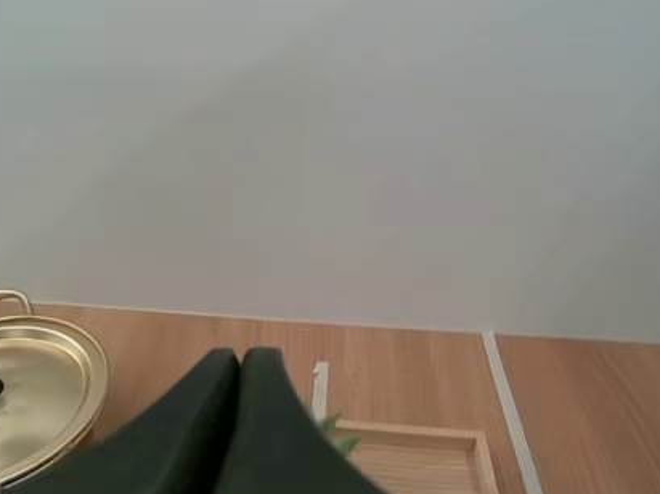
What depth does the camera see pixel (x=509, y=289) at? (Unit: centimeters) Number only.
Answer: 61.0
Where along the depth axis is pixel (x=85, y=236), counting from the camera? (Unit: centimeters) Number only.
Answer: 59.7
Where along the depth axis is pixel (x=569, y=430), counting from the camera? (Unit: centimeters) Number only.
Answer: 52.9
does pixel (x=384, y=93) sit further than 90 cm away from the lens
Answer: no
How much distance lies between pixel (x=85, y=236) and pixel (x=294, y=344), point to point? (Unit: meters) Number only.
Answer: 0.228
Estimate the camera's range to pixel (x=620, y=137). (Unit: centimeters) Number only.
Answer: 52.4
